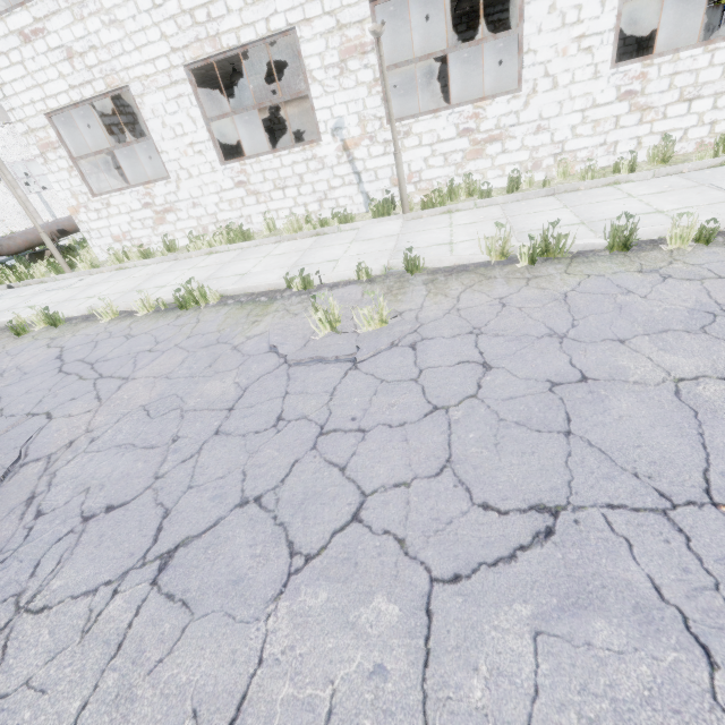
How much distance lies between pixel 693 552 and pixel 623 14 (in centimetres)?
1911

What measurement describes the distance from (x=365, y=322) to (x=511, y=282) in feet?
6.26

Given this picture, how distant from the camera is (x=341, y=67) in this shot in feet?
26.0

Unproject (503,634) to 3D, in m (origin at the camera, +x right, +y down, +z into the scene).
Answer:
(0.64, 1.23, 1.64)

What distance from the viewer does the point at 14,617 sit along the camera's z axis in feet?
7.25

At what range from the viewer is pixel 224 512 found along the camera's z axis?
8.29 feet

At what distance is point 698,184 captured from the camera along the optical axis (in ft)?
19.6

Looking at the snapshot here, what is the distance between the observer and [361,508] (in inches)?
91.6

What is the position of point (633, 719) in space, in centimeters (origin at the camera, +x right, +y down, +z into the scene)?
(101, 133, 135)

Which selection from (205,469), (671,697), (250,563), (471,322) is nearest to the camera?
(671,697)

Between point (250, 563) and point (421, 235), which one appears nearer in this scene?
point (250, 563)

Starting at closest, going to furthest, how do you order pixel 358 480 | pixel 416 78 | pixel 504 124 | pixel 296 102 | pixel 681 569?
pixel 681 569, pixel 358 480, pixel 504 124, pixel 416 78, pixel 296 102

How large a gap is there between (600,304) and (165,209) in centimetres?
1139

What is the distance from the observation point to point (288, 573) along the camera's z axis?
2.08 m

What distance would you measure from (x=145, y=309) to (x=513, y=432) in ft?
21.3

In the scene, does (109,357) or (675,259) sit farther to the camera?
(109,357)

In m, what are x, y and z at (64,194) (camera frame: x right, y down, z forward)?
(-9.00, -5.07, 10.93)

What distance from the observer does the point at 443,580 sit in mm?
1877

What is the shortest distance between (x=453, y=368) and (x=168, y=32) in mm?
10292

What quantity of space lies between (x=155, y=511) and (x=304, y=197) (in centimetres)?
891

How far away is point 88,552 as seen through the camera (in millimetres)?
2494

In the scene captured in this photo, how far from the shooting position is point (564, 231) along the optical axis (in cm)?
549

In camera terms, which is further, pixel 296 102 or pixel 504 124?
pixel 296 102
